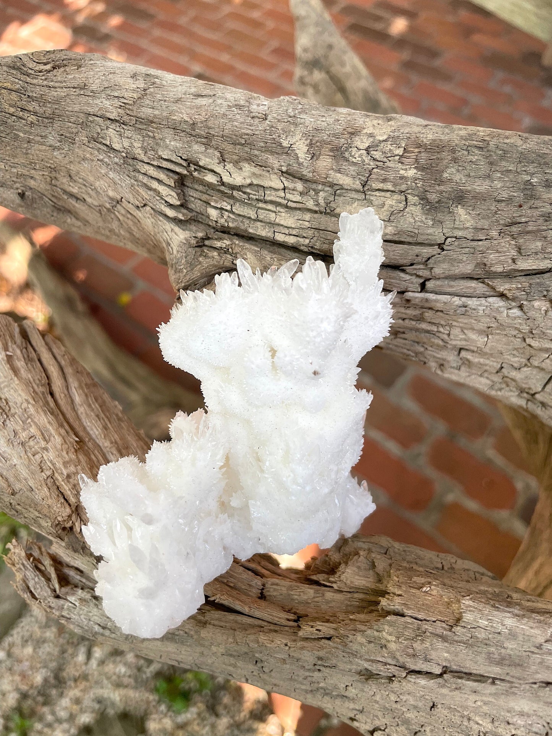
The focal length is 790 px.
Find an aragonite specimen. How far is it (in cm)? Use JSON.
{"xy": [246, 432], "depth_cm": 22.9}
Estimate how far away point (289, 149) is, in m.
0.25
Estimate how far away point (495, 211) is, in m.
0.24
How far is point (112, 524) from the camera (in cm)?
21.9
